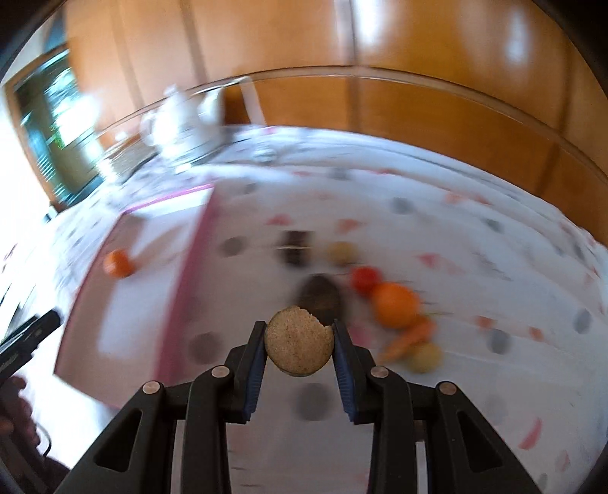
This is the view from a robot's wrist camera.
Picture this frame reflected across its vertical center line. On which side of the yellow-green fruit seen at x=425, y=357, left or right, does the pale round fruit seen at x=298, y=344 land?
Answer:
right
Tapping the pale round fruit seen at x=298, y=344 on its left side as the camera sees it: will that move the pale round fruit seen at x=298, y=344 away from the yellow-green fruit seen at x=425, y=357?
Answer:
no
